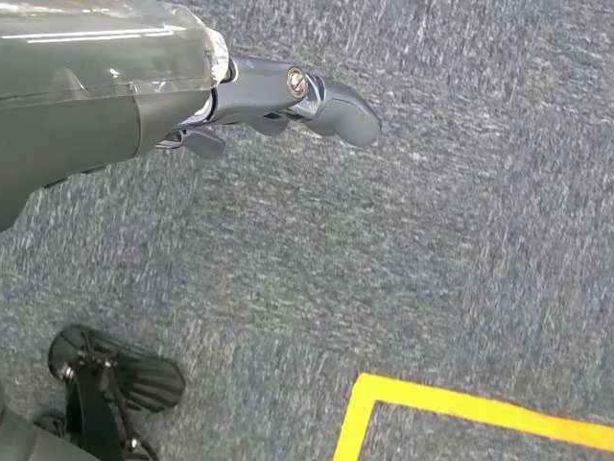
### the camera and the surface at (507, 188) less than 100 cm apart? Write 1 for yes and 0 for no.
1

